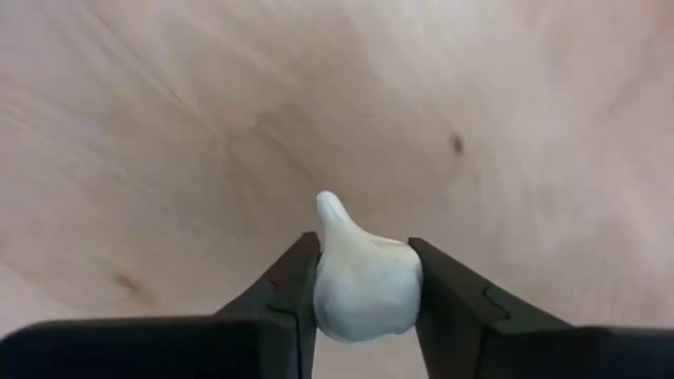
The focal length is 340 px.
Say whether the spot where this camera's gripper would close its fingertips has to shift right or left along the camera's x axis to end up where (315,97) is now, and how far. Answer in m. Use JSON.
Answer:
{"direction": "left", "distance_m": 0.018}

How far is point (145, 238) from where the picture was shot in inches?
4.76

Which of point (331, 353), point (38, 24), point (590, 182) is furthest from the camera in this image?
point (331, 353)

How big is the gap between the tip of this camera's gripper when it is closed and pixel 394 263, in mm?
22

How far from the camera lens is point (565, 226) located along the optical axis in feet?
0.412

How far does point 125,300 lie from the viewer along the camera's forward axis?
0.428 feet

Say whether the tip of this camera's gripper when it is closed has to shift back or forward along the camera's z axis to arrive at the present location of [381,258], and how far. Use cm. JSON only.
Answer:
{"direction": "back", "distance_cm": 2.2}

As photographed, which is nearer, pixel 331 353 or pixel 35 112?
pixel 35 112

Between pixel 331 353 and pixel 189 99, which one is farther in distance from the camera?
pixel 331 353

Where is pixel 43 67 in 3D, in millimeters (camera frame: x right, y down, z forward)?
(-85, -36, 98)

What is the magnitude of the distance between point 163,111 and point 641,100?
5.92 inches

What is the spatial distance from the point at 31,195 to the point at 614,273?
8.45 inches

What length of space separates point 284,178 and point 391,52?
0.051m

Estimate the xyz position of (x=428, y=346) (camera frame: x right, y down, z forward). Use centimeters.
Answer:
(2.2, 3.9, 8.5)

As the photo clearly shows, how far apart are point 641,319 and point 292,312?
164 millimetres

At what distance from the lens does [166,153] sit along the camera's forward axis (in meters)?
0.109

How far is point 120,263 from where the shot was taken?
124 mm

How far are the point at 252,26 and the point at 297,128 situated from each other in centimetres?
3.1

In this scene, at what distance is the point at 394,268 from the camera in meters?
0.086

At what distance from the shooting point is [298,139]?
4.30 inches

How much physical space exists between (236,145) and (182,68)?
27 millimetres

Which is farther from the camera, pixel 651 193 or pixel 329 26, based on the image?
pixel 651 193

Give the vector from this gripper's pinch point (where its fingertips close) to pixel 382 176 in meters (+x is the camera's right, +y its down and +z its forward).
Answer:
(0.004, -0.023, 0.006)

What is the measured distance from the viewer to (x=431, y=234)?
0.409 ft

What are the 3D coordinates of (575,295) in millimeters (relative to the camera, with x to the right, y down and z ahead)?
(96, 42, 138)

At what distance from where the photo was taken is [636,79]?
0.106 metres

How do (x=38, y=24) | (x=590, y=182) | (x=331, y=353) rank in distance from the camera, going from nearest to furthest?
(x=38, y=24) → (x=590, y=182) → (x=331, y=353)
